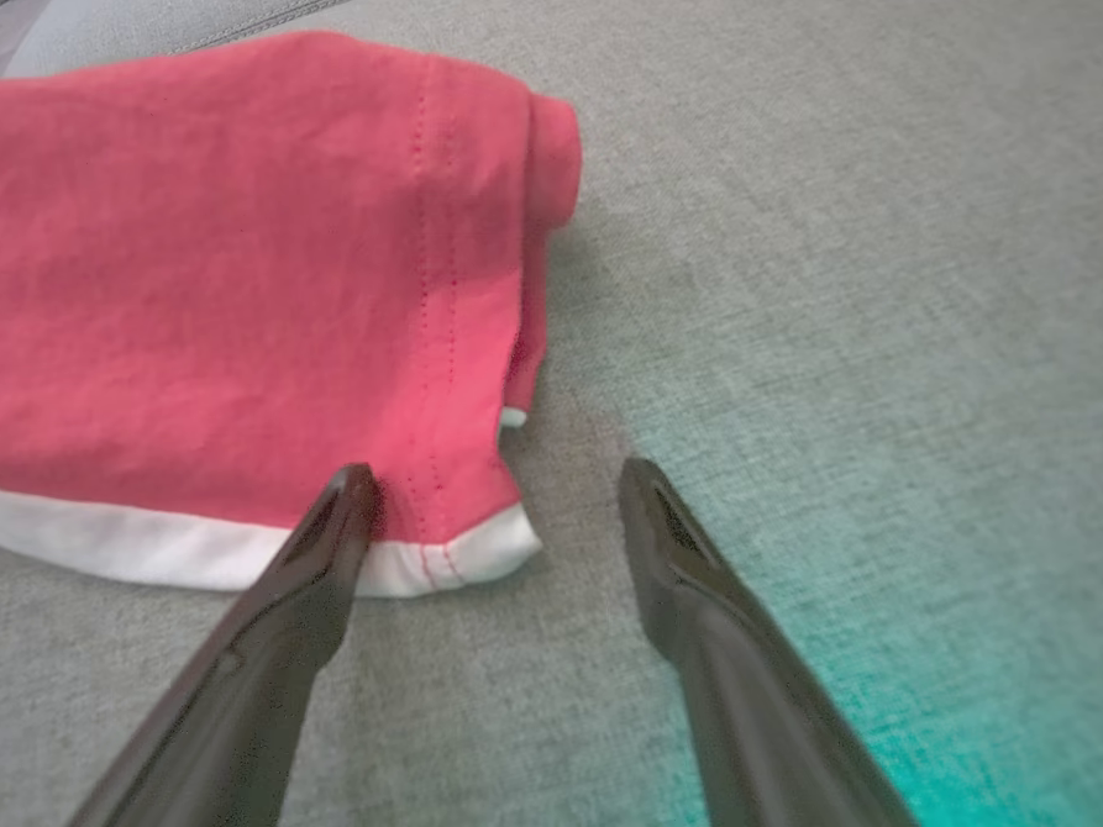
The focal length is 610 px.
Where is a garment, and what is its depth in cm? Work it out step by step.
Position in the image: (105, 294)
Edges: (120, 578), (140, 62)
Size in pixels = sqrt((140 - 120)^2 + (578 - 62)^2) = 516 px
Physical size: about 9.1 cm
Distance from the camera = focal length * physical size / size in pixels = 610 * 9.1 / 516 = 10.8 cm
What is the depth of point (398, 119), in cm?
10.4
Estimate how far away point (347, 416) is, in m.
0.108
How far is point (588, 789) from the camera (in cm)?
7.9
